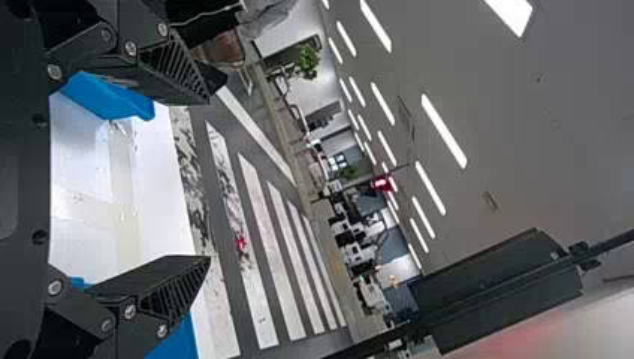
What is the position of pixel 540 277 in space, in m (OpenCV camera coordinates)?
(0.963, 0.439, 1.419)

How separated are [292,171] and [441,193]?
3.326 meters

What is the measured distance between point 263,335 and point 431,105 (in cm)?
382.8

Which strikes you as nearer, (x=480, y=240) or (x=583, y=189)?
(x=583, y=189)

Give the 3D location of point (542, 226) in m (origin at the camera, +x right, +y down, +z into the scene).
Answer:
(2.224, 0.492, 3.258)

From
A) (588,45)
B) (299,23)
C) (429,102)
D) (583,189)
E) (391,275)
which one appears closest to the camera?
(588,45)

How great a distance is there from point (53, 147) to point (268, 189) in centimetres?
436.7

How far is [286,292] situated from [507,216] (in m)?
2.790

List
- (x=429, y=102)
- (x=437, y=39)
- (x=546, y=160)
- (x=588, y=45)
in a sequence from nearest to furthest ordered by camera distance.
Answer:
1. (x=588, y=45)
2. (x=546, y=160)
3. (x=437, y=39)
4. (x=429, y=102)

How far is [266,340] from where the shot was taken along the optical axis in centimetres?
261.1

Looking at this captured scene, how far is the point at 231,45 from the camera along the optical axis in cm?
254.2

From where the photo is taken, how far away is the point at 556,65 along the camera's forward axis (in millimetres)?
2275

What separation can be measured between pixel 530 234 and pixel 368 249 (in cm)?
830.8

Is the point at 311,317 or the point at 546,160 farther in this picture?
the point at 311,317

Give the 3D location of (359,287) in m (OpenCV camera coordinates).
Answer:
(1.058, 3.103, 9.149)

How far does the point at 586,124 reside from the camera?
2.223m

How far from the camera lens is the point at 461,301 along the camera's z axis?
1457 millimetres

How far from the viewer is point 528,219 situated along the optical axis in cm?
345.6

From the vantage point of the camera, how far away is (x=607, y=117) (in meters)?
2.044

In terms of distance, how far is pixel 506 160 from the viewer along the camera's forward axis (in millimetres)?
3430

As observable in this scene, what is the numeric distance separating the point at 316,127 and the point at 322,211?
2.089m

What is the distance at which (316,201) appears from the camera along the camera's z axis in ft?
24.805

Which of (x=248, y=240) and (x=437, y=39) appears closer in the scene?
(x=248, y=240)
